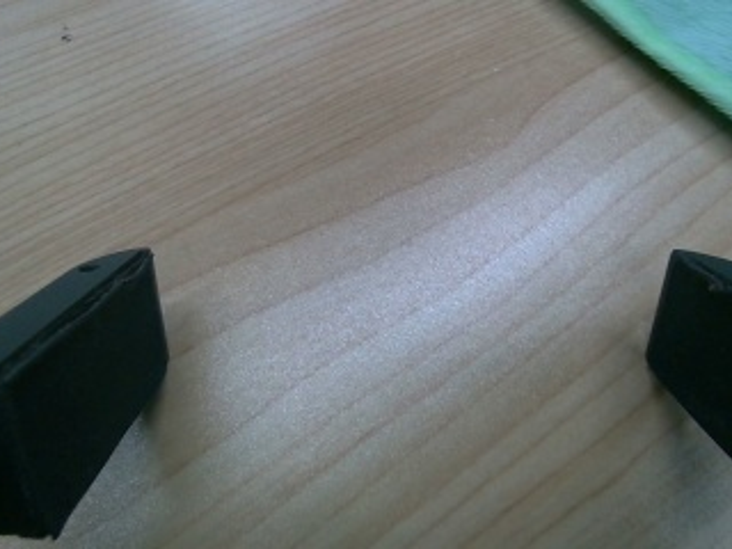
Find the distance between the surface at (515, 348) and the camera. about 9.8 cm
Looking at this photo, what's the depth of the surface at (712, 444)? about 9.1 cm
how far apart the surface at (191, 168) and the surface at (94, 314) about 5.6 cm
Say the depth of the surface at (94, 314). about 6.7 cm
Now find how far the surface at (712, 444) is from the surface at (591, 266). about 4.0 cm
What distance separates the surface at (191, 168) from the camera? about 11.4 cm
